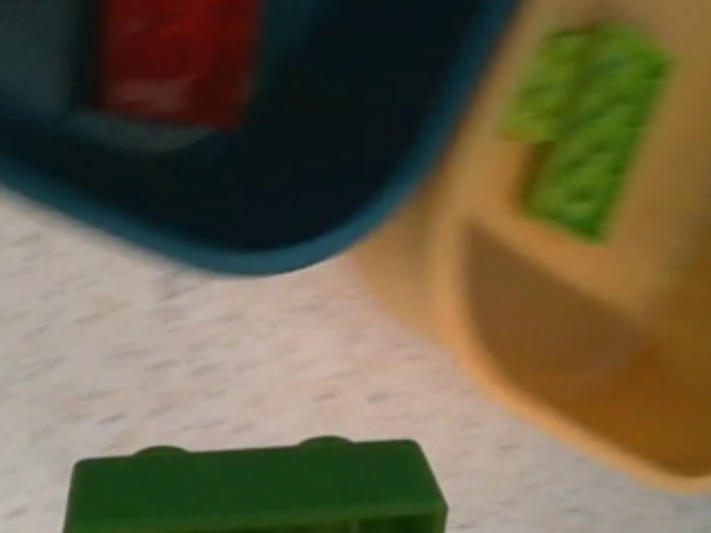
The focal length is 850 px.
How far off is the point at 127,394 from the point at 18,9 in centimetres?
10.3

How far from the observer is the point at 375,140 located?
194 mm

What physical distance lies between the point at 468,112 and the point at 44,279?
112mm

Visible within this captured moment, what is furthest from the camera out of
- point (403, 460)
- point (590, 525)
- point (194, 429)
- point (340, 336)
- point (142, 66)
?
point (590, 525)

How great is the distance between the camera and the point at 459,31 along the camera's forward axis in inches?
7.47

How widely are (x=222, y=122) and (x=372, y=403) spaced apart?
11.1cm

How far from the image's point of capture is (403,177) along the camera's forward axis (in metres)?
0.18

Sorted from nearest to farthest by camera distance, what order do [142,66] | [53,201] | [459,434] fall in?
[53,201]
[142,66]
[459,434]

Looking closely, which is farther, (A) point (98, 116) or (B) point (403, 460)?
(A) point (98, 116)

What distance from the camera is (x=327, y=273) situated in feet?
0.84

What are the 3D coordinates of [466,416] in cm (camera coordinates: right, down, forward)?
(3.8, 5.2, 29.6)

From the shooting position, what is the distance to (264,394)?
25.2 centimetres

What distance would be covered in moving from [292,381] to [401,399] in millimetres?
42

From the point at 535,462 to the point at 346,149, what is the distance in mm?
171

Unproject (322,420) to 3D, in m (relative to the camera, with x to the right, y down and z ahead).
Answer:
(-0.010, 0.049, 0.265)

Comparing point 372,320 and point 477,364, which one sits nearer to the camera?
point 477,364

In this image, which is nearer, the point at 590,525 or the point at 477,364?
the point at 477,364

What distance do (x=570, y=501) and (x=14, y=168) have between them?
260 millimetres

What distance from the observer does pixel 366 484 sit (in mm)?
72

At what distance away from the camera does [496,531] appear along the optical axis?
1.032 ft

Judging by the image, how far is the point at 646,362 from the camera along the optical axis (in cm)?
31.6

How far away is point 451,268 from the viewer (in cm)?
19.7

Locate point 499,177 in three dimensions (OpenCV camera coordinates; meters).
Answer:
(0.044, -0.027, 0.280)
